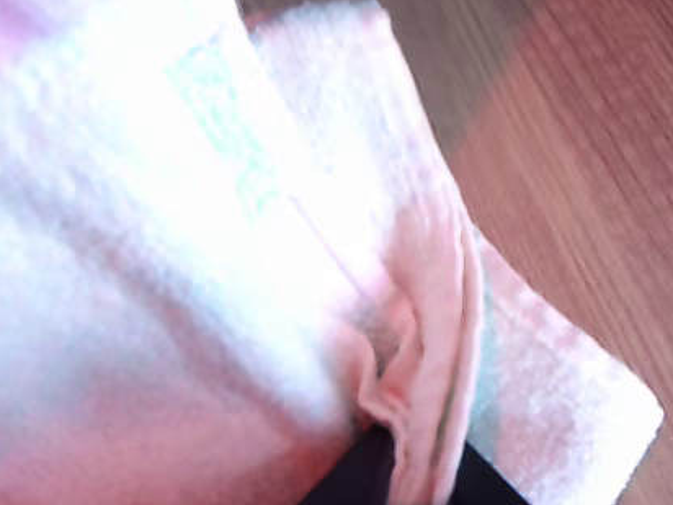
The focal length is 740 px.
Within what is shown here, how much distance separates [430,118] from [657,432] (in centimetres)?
8.2

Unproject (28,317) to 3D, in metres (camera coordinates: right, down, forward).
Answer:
(-0.056, 0.012, 0.140)

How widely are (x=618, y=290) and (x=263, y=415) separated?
7.8 centimetres

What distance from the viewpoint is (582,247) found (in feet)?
0.508

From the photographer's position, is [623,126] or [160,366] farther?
[623,126]

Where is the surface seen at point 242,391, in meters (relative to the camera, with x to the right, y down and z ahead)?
(-0.017, 0.025, 0.136)

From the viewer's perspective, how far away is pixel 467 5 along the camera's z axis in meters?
0.176

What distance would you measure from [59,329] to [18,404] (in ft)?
0.048

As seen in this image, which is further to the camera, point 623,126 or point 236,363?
point 623,126

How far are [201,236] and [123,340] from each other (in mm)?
24

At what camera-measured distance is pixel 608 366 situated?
13.9 cm

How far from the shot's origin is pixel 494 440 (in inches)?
5.33

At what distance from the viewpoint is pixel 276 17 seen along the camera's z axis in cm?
17.5

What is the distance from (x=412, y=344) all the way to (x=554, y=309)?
0.098 feet

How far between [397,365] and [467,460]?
1.14 inches

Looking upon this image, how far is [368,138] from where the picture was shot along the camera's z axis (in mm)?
158

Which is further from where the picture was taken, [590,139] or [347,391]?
[590,139]

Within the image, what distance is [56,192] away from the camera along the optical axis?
0.463 feet

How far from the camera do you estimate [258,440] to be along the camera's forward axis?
134 millimetres

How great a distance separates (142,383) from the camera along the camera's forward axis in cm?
13.7

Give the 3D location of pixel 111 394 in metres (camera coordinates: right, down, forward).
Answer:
(-0.040, 0.026, 0.136)
